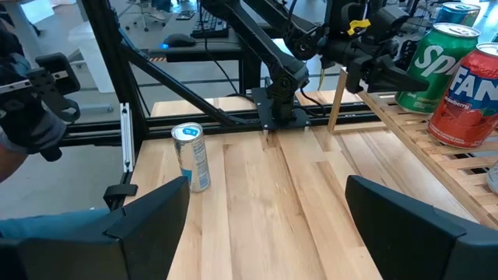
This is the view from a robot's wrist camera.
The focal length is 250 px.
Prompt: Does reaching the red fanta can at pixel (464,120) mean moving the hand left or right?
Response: Right.

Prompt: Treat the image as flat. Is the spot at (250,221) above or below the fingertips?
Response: Below.

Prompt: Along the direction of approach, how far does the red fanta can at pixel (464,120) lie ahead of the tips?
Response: 0.206 m.

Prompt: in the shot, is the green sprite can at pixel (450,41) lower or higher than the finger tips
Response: Higher.

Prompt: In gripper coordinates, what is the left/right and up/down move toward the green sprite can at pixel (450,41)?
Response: 0.257 m right; 0.063 m up.

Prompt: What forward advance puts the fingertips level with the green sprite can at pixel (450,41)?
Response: 0.259 m.

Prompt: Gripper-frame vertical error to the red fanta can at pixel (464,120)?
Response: 0.029 m down.

